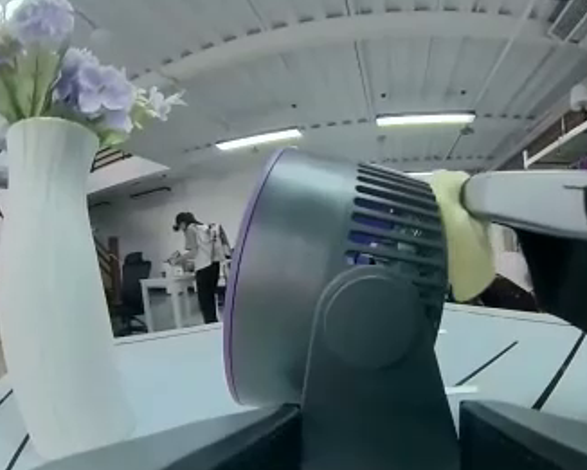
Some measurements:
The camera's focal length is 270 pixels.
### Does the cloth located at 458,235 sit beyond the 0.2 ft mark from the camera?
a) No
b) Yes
b

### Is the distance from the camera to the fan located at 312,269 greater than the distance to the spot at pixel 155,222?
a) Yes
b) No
b

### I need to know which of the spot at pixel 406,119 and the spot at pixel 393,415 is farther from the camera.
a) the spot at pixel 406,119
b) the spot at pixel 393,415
a

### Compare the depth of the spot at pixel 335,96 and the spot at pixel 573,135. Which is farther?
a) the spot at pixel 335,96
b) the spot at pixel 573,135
a

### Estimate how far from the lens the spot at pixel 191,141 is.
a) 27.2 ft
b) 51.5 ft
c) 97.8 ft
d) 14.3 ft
d

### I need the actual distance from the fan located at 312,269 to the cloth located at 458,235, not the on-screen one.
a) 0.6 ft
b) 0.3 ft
b

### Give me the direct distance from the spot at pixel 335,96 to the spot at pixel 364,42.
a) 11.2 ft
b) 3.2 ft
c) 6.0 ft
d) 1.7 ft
b

